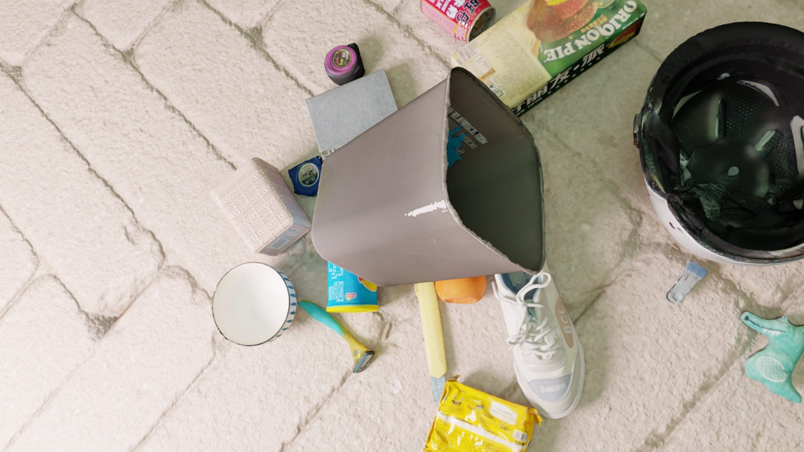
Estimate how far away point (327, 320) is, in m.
0.79
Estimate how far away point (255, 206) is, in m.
0.79
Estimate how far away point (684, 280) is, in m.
0.70
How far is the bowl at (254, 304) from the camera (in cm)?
81.6
